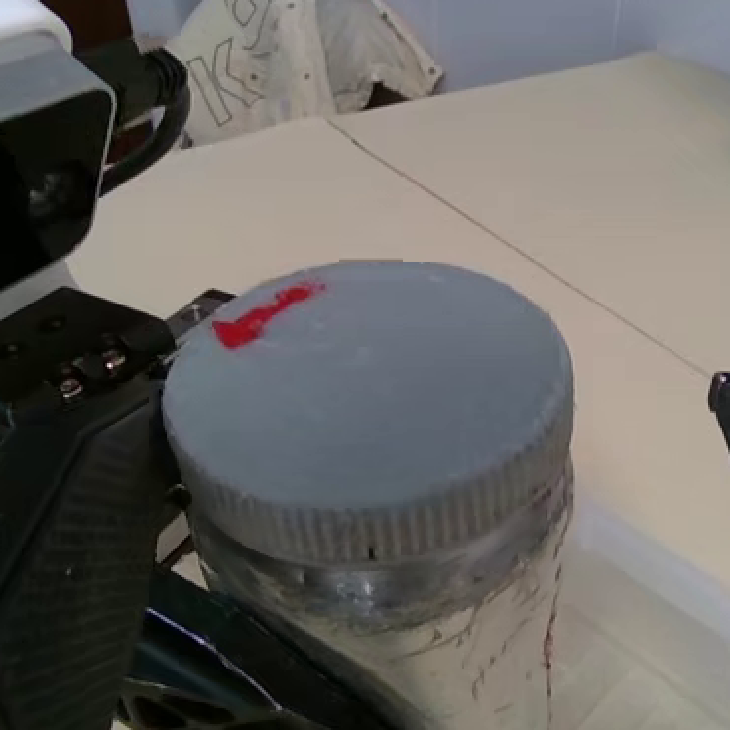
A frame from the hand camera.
The lid at (362, 405) has a width of 0.047 m.
Along the camera's viewing axis, the box at (661, 685) is 0.245 m out.
The straight-line distance between the box at (661, 685) and the lid at (362, 405) is 0.203 m.
The scene depth at the lid at (362, 405) is 0.091 m.
